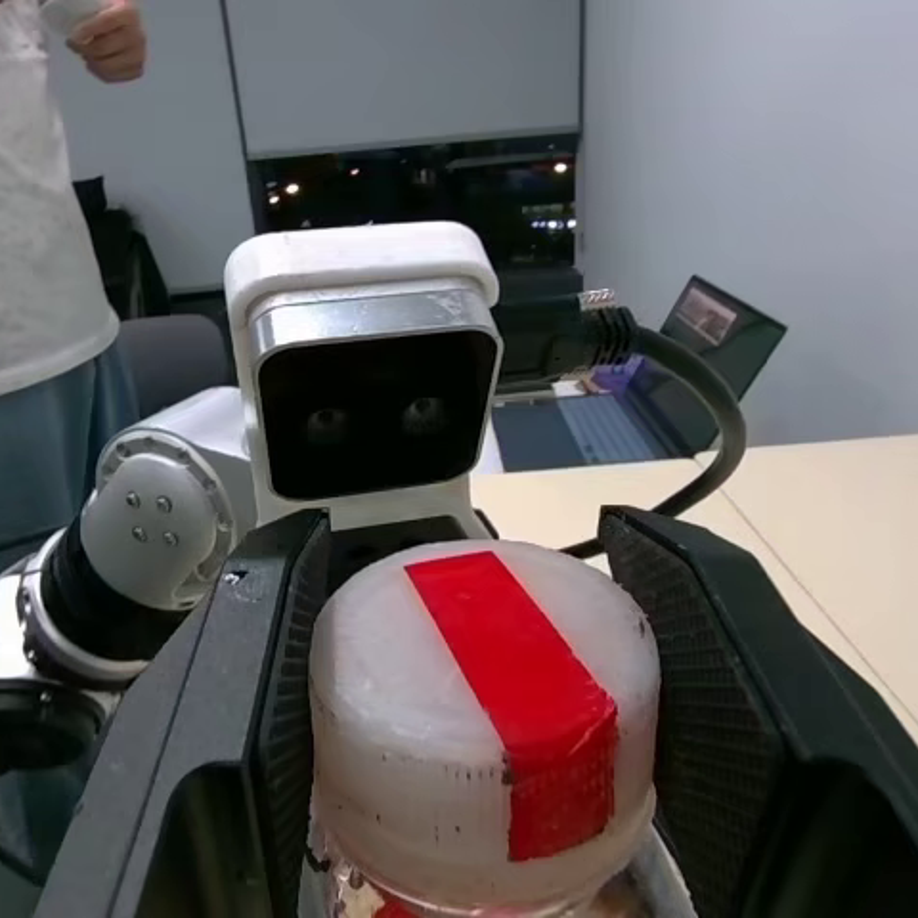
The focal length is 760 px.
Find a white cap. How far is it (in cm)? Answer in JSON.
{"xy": [486, 670], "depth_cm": 7.7}
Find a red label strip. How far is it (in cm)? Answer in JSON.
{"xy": [549, 712], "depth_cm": 7.1}
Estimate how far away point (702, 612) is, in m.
0.07
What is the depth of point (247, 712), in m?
0.06
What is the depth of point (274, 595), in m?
0.08
